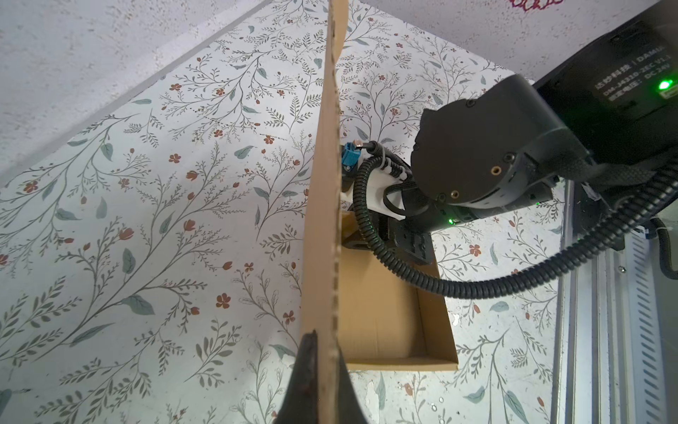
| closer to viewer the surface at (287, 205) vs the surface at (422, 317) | the surface at (422, 317) |
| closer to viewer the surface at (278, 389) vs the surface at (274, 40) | the surface at (278, 389) |
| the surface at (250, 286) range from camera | 283 mm |
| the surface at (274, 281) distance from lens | 288 mm |
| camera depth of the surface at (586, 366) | 289 mm |
